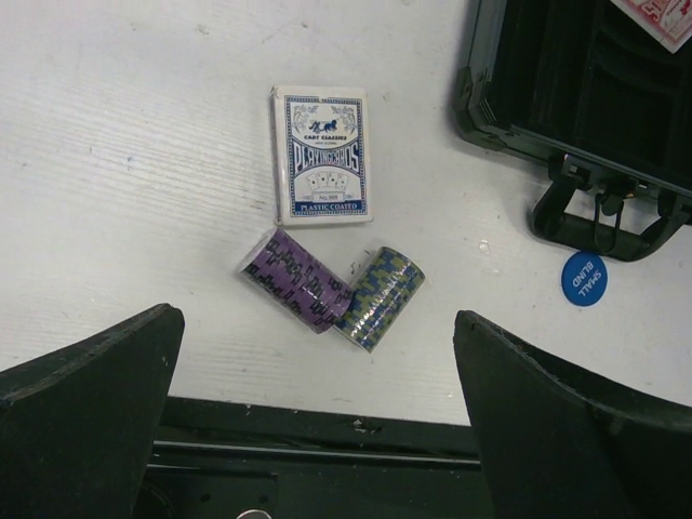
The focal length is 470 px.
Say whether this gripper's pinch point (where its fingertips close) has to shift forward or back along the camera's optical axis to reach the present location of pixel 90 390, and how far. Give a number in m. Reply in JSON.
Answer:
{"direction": "back", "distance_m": 0.056}

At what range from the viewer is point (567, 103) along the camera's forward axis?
381mm

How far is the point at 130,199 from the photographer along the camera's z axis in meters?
0.296

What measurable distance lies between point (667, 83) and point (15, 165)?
0.513m

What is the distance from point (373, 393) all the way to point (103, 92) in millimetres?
278

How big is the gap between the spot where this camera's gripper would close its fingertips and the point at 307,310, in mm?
154

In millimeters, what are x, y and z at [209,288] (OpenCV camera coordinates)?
(-93, 19, 314)

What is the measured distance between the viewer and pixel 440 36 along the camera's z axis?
0.366 m

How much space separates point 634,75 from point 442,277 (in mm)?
247

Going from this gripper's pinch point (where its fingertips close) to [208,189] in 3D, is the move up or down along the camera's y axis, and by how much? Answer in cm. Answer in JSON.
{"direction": "up", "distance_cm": 6.5}

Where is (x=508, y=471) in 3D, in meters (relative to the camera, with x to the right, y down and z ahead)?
(0.036, 0.047, 0.103)

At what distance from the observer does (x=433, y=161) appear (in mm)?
367

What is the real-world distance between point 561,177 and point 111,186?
1.041ft

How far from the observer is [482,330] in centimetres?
12.2

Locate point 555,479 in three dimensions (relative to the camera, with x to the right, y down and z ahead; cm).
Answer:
(3.7, 3.9, 8.2)

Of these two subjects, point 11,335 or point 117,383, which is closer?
point 117,383

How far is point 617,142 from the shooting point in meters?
0.412

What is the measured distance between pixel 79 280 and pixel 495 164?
12.57 inches

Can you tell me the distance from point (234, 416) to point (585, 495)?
0.288m

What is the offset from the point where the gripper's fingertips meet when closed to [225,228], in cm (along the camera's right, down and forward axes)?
(-7.2, -4.0, 16.7)

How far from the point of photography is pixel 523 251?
0.398 metres

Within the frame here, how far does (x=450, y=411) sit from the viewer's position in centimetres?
37.9

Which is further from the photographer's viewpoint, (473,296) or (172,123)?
(473,296)

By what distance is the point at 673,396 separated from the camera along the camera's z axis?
18.17 inches

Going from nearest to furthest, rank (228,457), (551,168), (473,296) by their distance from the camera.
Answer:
(228,457) → (551,168) → (473,296)

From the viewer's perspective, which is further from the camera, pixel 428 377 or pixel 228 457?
pixel 428 377

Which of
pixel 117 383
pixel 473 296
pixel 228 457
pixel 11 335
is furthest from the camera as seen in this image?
pixel 473 296
